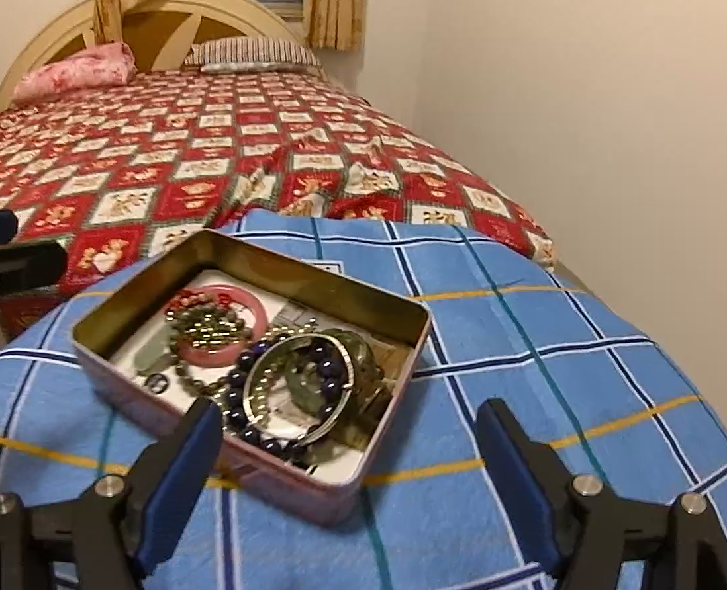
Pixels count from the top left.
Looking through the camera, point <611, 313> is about 348 millimetres away.
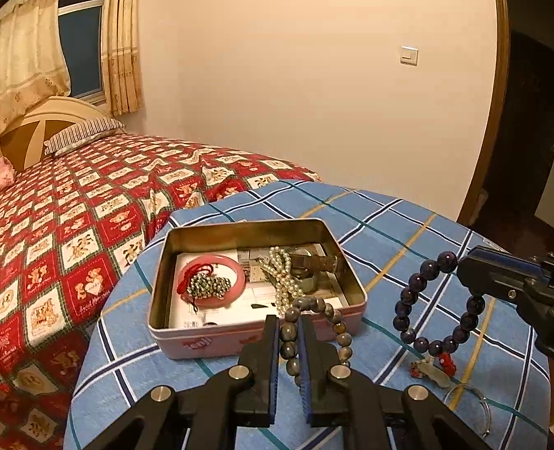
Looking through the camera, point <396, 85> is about 1029 millimetres away.
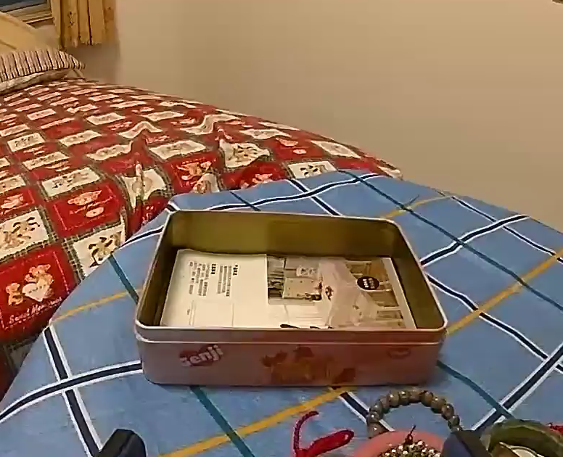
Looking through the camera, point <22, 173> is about 621 millimetres away.
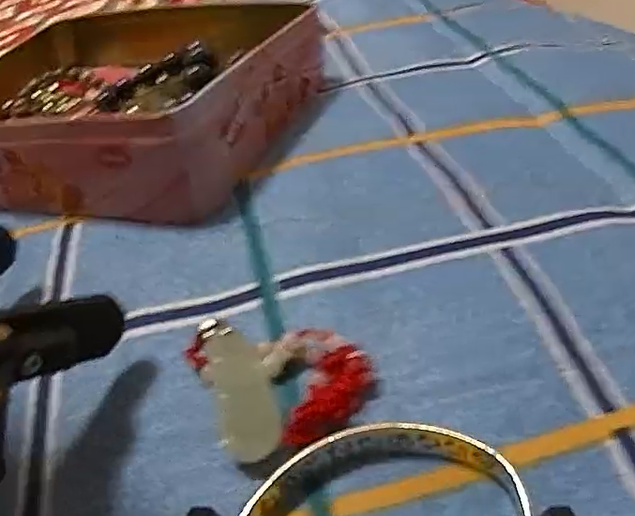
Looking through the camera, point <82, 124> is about 205 millimetres away.
